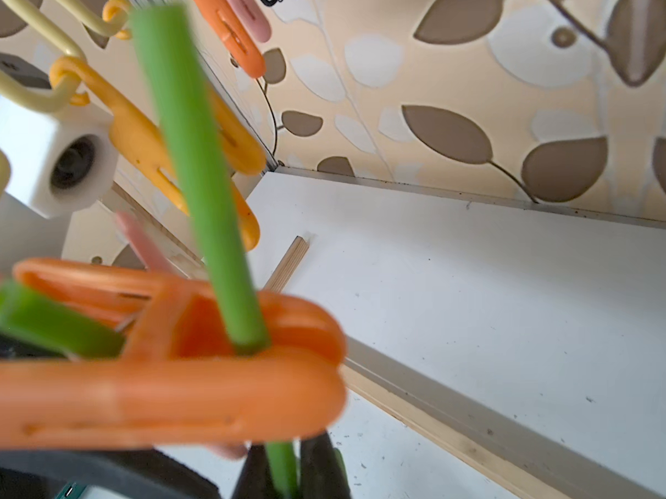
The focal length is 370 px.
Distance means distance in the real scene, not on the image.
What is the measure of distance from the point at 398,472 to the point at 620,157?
0.32 meters

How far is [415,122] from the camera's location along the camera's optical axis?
1.460 feet

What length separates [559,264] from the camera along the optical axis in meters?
0.39

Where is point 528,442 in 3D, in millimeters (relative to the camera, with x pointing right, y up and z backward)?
(153, -144, -323)

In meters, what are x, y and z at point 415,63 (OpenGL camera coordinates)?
(0.079, 0.174, -0.381)

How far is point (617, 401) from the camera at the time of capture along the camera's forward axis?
315 millimetres

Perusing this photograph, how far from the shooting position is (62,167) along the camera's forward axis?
0.12m

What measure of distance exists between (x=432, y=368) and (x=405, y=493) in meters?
0.11

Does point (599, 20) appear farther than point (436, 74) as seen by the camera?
No

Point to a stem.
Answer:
(198,179)

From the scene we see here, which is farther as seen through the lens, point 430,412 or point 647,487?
point 430,412

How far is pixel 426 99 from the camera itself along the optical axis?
409mm

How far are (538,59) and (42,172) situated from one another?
351mm

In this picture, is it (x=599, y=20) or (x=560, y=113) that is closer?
(x=599, y=20)

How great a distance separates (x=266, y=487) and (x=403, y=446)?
31.6 centimetres

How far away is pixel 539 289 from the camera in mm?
388

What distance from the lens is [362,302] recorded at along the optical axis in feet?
1.54

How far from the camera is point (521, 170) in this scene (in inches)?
16.32
